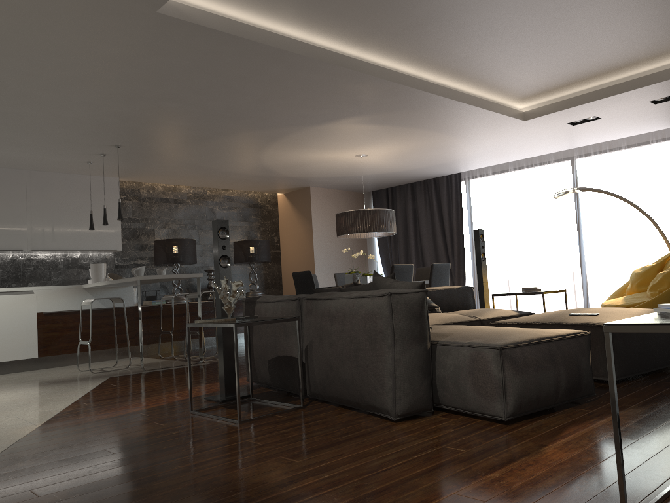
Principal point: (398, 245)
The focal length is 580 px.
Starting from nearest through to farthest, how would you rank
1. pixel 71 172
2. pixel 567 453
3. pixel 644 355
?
pixel 567 453, pixel 644 355, pixel 71 172

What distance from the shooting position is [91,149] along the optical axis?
6581 millimetres

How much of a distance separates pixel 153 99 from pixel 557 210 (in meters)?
6.04

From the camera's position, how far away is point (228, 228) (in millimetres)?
4168

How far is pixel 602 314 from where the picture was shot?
12.9ft

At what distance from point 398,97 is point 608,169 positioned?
4206 millimetres

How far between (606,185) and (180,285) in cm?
663

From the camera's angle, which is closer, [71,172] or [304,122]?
[304,122]

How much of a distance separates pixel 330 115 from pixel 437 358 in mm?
3504

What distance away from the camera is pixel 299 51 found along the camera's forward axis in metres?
4.36

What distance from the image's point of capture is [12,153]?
6522 millimetres

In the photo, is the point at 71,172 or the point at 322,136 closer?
the point at 322,136

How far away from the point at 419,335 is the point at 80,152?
17.9ft

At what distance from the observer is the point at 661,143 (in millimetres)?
7949

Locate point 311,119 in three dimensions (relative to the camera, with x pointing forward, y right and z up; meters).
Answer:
(6.01, -0.91, 1.32)

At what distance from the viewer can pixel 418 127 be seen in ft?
21.6

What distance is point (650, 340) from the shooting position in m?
3.81

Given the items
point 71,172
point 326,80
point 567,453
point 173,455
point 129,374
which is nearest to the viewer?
point 567,453

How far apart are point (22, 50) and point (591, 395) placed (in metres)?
4.32

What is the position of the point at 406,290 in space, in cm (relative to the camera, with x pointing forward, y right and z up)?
(315, 5, -24)

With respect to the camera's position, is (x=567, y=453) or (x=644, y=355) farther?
(x=644, y=355)

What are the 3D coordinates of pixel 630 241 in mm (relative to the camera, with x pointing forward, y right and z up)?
(8144, 3284, 63)

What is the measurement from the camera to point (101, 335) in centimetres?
743
